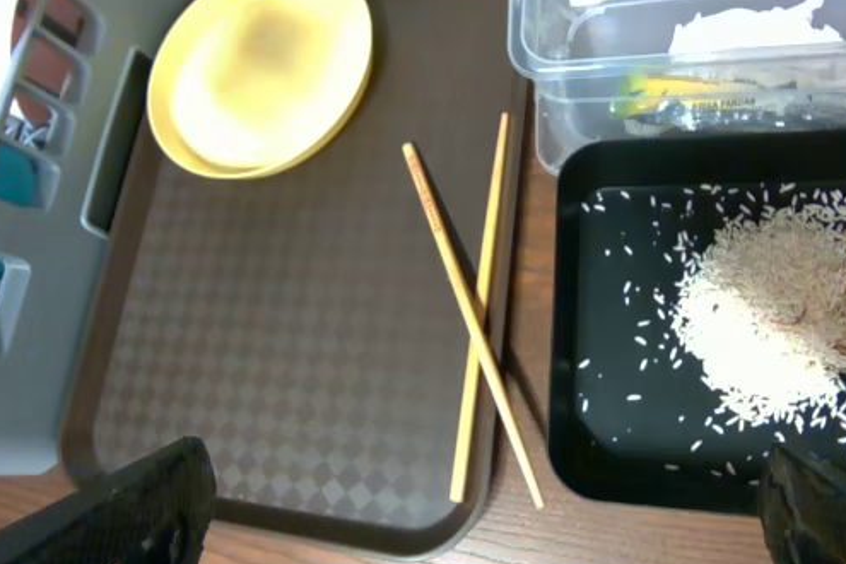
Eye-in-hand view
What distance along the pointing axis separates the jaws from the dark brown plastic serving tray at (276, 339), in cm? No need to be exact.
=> 24
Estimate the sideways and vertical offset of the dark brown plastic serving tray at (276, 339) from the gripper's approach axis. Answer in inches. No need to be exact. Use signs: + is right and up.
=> [-5, -4]
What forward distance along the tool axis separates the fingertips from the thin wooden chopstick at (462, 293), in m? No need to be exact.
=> 0.23
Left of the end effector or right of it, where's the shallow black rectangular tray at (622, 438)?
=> right
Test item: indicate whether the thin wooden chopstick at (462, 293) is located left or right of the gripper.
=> left
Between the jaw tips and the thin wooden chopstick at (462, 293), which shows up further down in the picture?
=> the jaw tips
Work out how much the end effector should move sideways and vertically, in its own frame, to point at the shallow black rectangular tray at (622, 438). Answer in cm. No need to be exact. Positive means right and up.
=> [8, -13]
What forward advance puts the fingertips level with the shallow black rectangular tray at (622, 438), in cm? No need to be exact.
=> 17
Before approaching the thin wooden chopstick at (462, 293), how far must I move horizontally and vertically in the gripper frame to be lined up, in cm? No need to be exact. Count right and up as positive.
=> [-1, -7]
